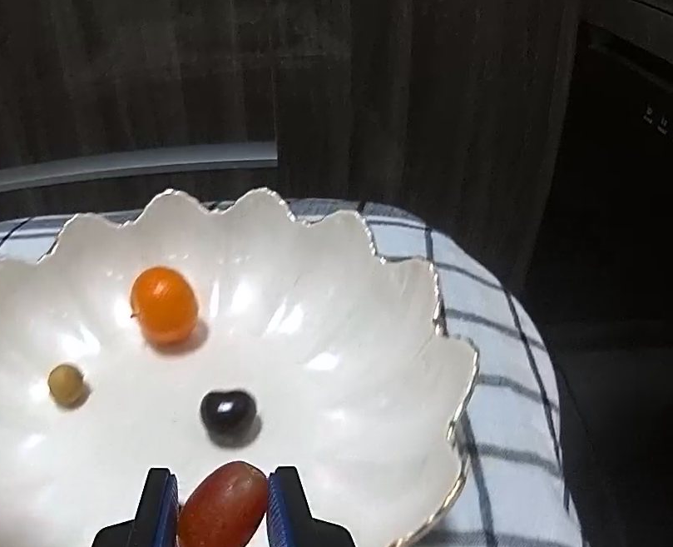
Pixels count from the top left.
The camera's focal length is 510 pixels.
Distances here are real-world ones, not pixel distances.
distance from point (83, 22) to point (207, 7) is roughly 160 mm
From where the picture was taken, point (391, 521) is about 182 mm away.
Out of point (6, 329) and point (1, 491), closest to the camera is point (1, 491).
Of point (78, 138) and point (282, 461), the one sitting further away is point (78, 138).
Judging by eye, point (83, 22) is 545 mm from the camera.
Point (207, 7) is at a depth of 565 mm.
